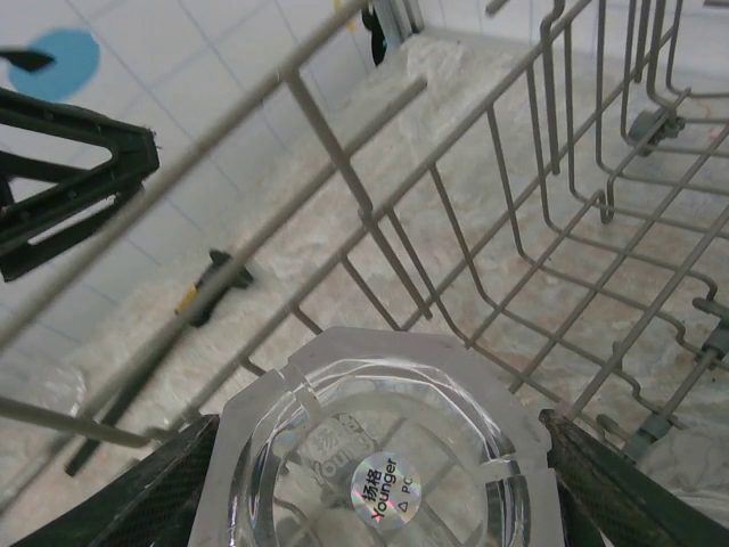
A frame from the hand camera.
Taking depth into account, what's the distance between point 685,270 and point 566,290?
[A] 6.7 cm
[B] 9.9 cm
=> B
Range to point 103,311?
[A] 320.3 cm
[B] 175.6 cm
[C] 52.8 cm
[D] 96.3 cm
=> C
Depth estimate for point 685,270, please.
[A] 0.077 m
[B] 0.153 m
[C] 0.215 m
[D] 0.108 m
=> C
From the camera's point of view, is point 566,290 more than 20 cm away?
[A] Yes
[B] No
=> A
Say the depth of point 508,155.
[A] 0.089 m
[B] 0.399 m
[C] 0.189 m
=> B
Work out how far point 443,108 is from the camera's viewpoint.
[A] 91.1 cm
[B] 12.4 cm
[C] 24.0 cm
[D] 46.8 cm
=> D
